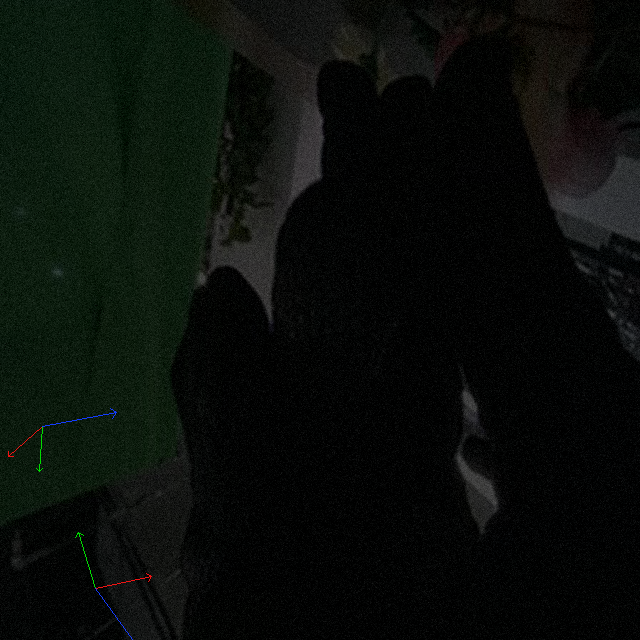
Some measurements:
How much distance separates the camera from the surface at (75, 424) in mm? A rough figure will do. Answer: 1199 mm
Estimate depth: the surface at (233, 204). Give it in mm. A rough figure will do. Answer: 2718 mm
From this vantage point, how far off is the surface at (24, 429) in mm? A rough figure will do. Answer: 1078 mm
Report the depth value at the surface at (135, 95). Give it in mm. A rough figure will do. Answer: 1125 mm
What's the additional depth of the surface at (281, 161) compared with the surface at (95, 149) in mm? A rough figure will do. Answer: 1524 mm
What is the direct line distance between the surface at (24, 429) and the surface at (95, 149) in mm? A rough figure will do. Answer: 583 mm
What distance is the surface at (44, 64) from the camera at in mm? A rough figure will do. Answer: 926 mm
